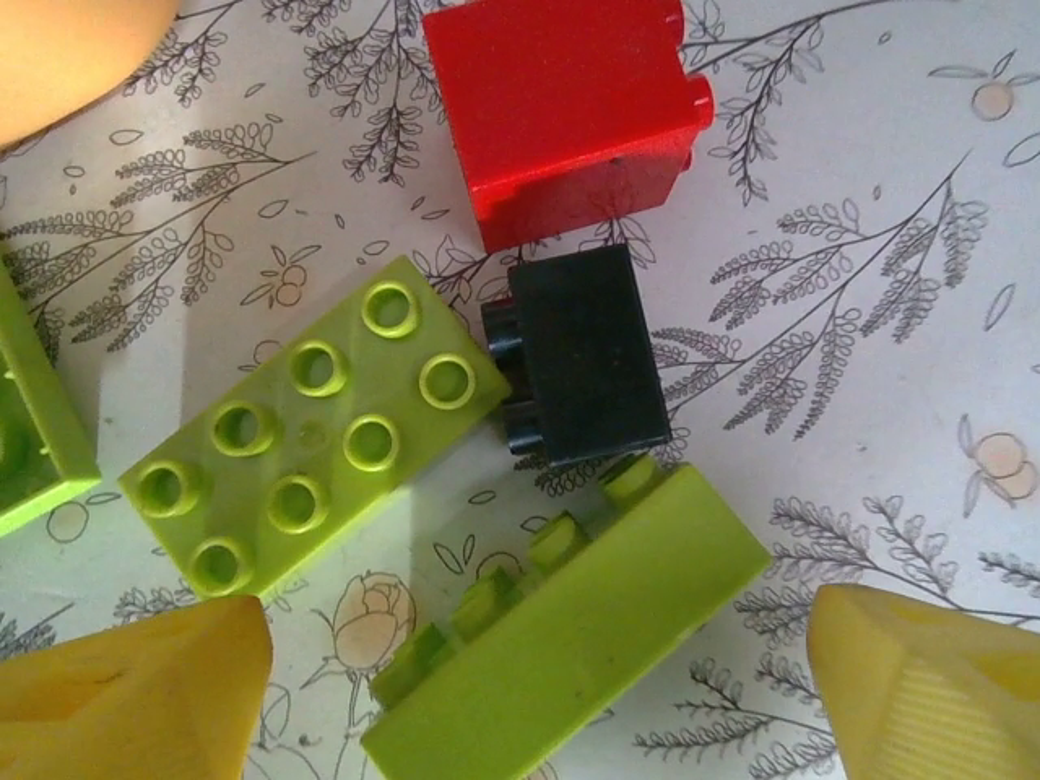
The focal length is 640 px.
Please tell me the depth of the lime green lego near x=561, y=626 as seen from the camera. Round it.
roughly 9 cm
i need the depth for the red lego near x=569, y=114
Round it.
roughly 10 cm
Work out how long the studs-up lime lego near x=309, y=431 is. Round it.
roughly 6 cm
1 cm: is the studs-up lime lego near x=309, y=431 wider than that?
yes
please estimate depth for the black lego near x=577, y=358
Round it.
roughly 10 cm
